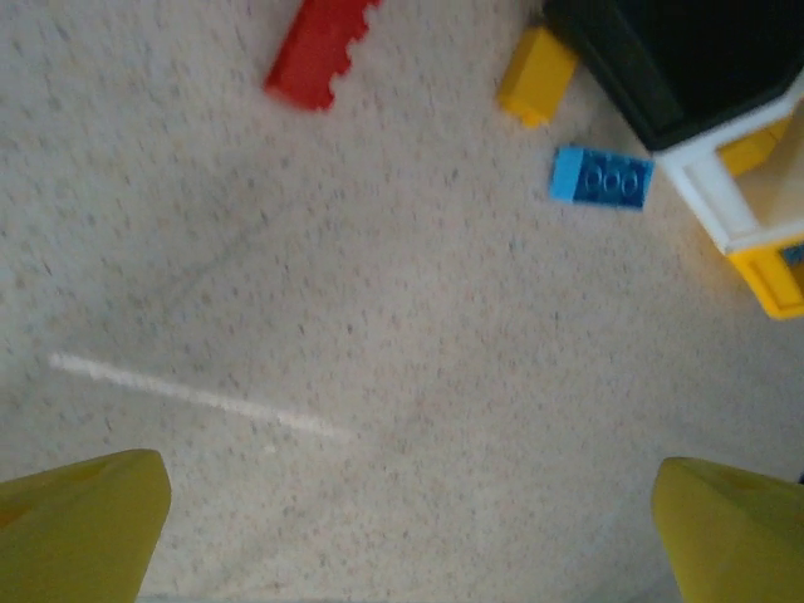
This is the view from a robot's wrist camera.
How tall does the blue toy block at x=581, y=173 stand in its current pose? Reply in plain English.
It stands 24 mm high.

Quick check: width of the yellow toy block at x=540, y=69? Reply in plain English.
About 33 mm, judging by the image.

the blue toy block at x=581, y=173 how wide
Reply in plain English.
About 31 mm across.

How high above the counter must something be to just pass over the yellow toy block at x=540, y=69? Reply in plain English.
It reaches 16 mm.

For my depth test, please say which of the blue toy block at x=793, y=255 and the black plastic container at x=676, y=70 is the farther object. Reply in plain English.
My answer is the blue toy block.

